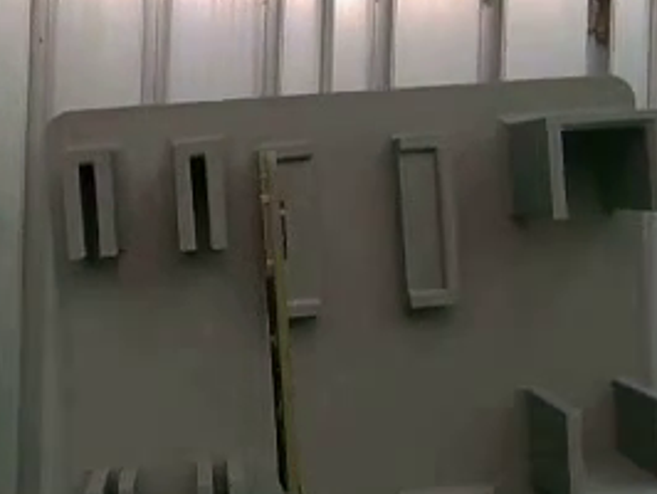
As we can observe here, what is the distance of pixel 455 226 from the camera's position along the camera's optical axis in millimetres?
338

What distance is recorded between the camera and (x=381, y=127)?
0.342 m

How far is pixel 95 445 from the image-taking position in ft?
1.105

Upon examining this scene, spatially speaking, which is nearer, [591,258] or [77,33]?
[77,33]

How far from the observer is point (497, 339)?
1.157ft

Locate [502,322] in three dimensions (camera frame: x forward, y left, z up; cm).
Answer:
(35.3, -6.0, -2.6)

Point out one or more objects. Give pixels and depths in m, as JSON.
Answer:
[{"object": "grey holder plate", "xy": [435, 421], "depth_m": 0.352}]

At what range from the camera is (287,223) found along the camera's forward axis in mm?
331

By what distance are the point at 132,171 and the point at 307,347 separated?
0.086 metres

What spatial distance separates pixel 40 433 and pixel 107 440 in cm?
2.5

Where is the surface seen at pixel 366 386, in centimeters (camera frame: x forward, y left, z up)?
(34.8, -1.3, -4.8)

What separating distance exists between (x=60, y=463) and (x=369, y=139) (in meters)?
0.157

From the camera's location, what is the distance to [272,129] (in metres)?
0.336

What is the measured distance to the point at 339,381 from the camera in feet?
1.137

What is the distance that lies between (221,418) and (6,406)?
0.076m

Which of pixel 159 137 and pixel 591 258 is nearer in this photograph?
pixel 159 137

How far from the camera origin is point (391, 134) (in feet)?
1.123
